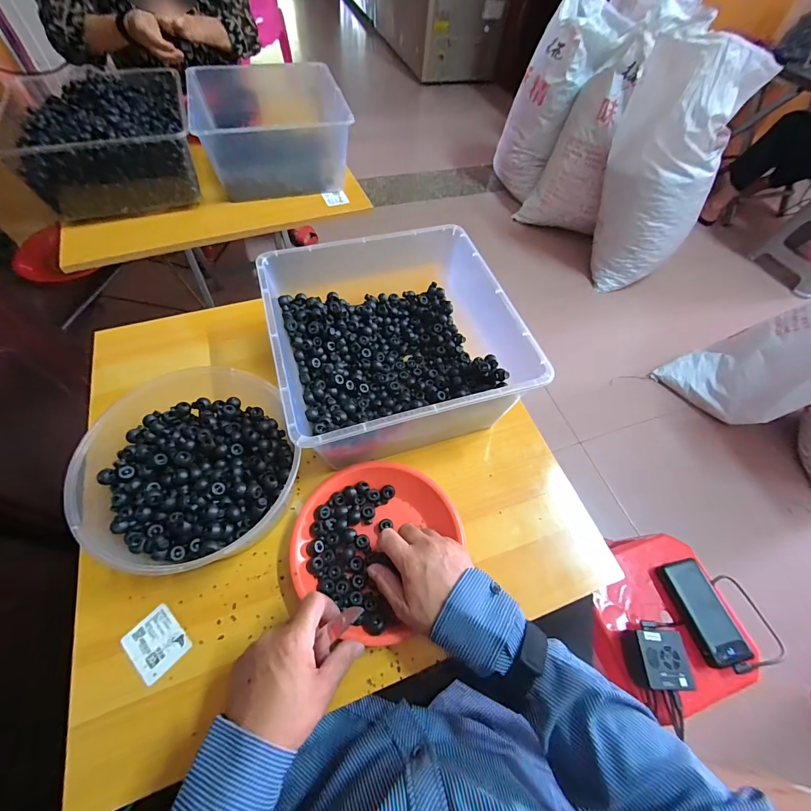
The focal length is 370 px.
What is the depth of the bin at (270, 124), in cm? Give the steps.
Edge pixels: (188, 121), (354, 121)
Real size ≈ 35.9 cm
Apparent size = 354 - 188 = 166 px
Distance from the camera = focal length · real size / apparent size = 370 · 35.9 / 166 = 80.0 cm
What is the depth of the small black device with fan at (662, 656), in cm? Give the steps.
Edge pixels: (624, 659), (688, 659)
Real size ≈ 10.2 cm
Apparent size = 688 - 624 = 64 px
Distance from the camera = focal length · real size / apparent size = 370 · 10.2 / 64 = 59.0 cm
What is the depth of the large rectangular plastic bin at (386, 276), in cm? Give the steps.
Edge pixels: (283, 414), (549, 361)
Real size ≈ 38.2 cm
Apparent size = √((549 - 283)² + (414 - 361)²) = 271 px
Distance from the camera = focal length · real size / apparent size = 370 · 38.2 / 271 = 52.2 cm
